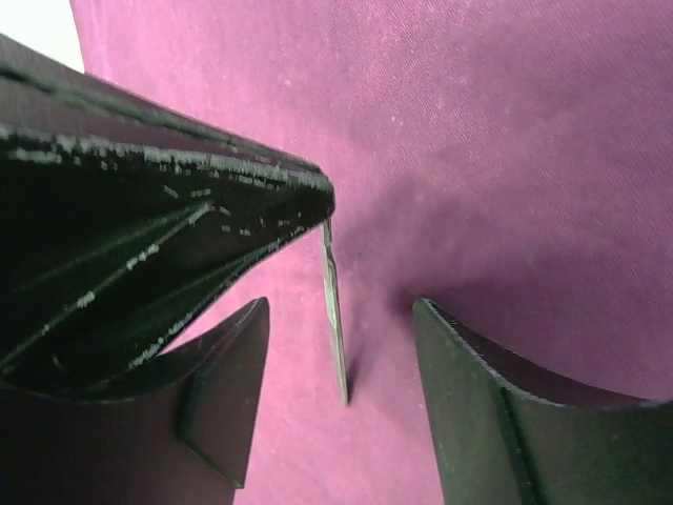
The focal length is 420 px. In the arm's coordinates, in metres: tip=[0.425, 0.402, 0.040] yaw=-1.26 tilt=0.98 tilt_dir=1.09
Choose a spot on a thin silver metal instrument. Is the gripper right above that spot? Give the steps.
Thin silver metal instrument: pixel (330, 265)
Spot straight below the gripper: (379, 296)
Error right in the picture ≈ -0.027 m
Error up in the picture ≈ 0.008 m
Picture right, in the arm's axes = (cos(yaw), sin(yaw)) = (cos(-1.26), sin(-1.26)) = (0.306, -0.952)
Picture up, in the arm's axes = (-sin(yaw), cos(yaw)) = (0.952, 0.306)
Move = error right × picture right + error up × picture up = -0.027 × (0.306, -0.952) + 0.008 × (0.952, 0.306) = (-0.001, 0.028) m
New position = tip + move = (0.425, 0.402) + (-0.001, 0.028) = (0.424, 0.430) m
Length of the move = √((-0.001)² + 0.028²) = 0.028 m
Lined up (within 0.02 m)? 0.028 ≥ 0.02, so no
